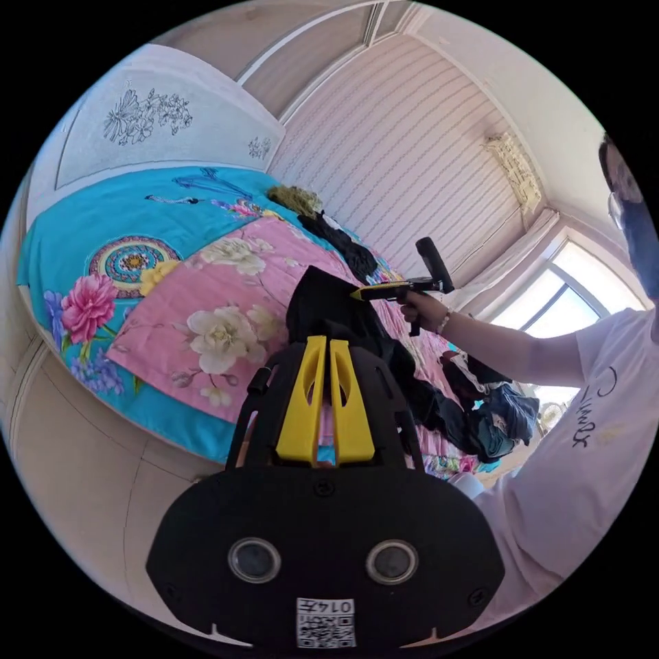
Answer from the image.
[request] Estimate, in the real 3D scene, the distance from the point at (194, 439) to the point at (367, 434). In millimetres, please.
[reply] approx. 261 mm
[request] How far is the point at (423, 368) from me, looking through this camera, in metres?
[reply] approx. 0.718 m
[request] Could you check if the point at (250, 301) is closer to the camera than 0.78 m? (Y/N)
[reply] Y
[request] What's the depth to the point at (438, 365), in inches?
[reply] approx. 34.3 in
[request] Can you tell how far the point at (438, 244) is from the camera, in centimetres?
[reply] approx. 181.1 cm
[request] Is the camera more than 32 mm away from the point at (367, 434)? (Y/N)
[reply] Y
